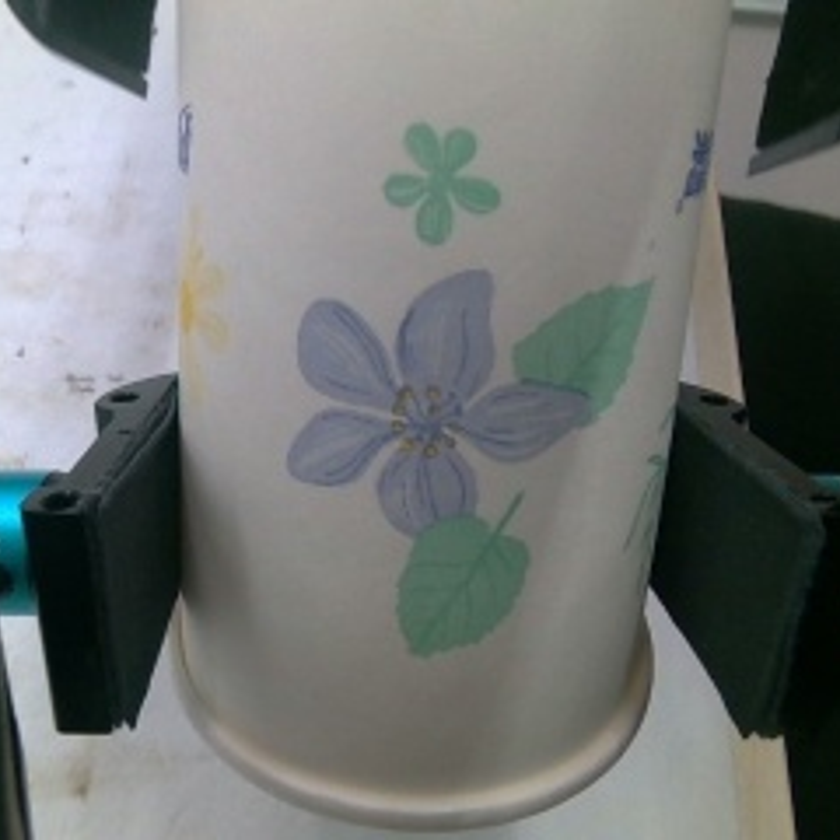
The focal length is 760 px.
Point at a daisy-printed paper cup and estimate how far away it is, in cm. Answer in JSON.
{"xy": [449, 148], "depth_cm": 6.5}
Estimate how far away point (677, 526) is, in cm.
9.4
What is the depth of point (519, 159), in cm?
6.5
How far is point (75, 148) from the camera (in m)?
0.238
